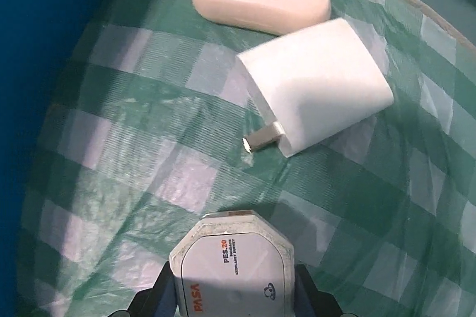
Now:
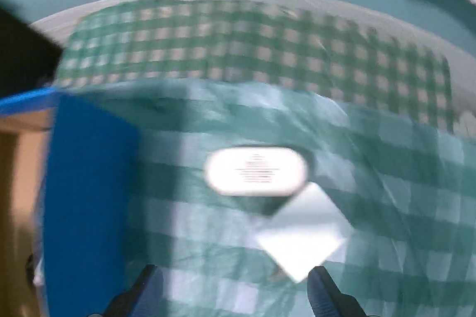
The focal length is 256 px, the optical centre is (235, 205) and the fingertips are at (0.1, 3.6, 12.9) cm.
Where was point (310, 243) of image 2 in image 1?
[327, 87]
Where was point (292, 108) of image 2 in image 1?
out of view
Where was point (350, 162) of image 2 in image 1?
[384, 38]
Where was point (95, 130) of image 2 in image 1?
out of view
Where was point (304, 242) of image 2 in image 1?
[318, 84]
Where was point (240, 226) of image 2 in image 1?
[218, 66]
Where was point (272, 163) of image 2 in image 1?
out of view
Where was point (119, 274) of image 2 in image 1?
[35, 127]
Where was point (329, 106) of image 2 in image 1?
out of view
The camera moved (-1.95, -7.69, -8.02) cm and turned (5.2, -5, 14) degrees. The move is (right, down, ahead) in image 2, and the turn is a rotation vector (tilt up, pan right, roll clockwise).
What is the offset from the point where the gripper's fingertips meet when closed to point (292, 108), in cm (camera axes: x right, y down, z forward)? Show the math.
Match in image 1: out of view, so can't triangulate
Estimated depth ≈ 20.0 cm
Right of the camera ≈ 4.8 cm
Down from the camera ≈ -8.1 cm
Offset = (right, down, depth) - fingertips = (4.8, -8.1, 20.0) - (0.1, 3.6, 12.9) = (4.7, -11.7, 7.1) cm
Between the fingers? no
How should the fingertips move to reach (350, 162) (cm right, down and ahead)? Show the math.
Match in image 1: (384, 38)
Lens distortion: too large to triangulate
Estimated depth ≈ 19.7 cm
Right of the camera ≈ 9.7 cm
Down from the camera ≈ -3.7 cm
Offset = (right, down, depth) - fingertips = (9.7, -3.7, 19.7) - (0.1, 3.6, 12.9) = (9.6, -7.3, 6.8) cm
Between the fingers? no
